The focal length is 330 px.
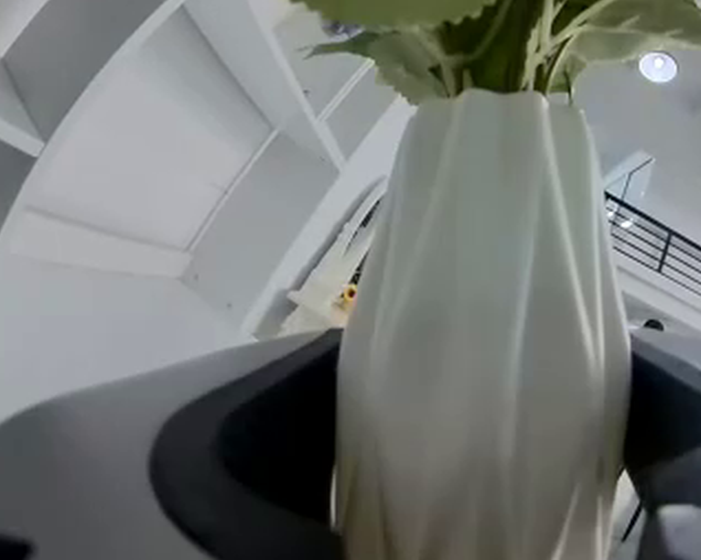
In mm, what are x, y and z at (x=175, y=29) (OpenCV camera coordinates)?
(-354, -409, 501)

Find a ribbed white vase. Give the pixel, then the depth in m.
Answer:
(479, 382), 0.076 m

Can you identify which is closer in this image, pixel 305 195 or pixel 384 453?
pixel 384 453

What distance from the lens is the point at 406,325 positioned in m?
0.085

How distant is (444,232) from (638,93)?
6.075m

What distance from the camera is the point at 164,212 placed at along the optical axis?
0.828m

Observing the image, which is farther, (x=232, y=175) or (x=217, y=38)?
(x=232, y=175)

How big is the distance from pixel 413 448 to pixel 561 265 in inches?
2.31

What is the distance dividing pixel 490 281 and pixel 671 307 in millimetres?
5491

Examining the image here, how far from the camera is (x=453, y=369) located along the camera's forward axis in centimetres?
7.9

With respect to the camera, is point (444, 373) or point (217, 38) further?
point (217, 38)

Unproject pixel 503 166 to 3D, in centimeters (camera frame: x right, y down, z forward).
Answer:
(3.9, -2.8, 7.6)

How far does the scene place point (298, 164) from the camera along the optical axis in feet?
3.129

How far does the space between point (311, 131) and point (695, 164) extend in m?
6.194

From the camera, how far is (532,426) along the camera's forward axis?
72mm

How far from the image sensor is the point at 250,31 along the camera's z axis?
1.274 ft

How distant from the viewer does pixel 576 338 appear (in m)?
0.069

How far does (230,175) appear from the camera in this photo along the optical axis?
37.02 inches
